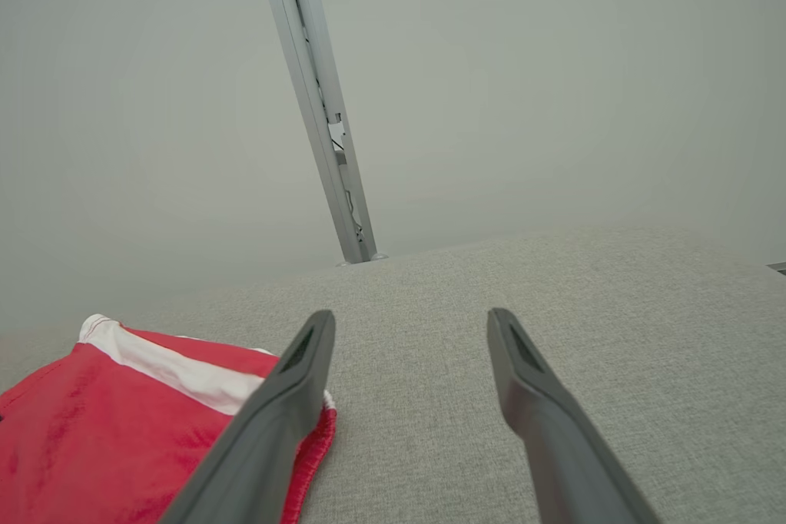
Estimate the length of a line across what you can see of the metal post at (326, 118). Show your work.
Real size ≈ 6.7 cm
Edges: (305, 124), (345, 113)
Size in pixels = √((345 - 305)² + (124 - 113)²) = 41 px
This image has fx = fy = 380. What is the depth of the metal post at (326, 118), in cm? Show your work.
Depth = focal length · real size / size in pixels = 380 · 6.7 / 41 = 62.1 cm
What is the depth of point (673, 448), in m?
0.18
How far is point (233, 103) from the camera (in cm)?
59.0
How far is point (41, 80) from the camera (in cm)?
55.4
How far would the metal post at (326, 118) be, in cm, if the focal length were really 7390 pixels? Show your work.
Depth = focal length · real size / size in pixels = 7390 · 6.7 / 41 = 1207.6 cm
